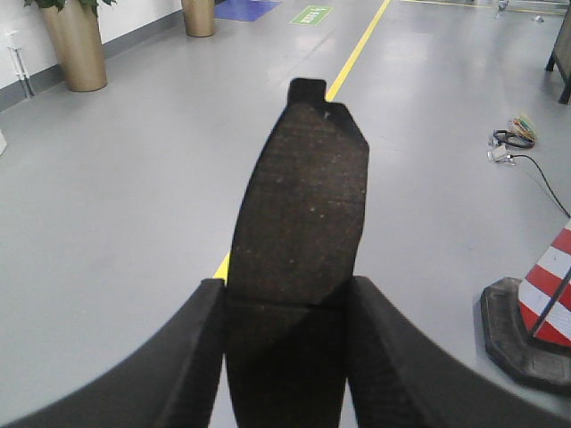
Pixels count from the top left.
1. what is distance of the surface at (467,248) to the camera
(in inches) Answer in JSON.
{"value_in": 64.5}
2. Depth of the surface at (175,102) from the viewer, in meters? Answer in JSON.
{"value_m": 2.642}
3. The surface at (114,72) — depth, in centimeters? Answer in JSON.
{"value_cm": 304.7}
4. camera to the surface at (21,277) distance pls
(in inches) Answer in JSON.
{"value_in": 57.9}
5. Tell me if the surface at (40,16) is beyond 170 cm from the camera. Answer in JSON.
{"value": true}
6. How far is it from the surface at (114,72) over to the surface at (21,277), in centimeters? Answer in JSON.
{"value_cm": 196.4}
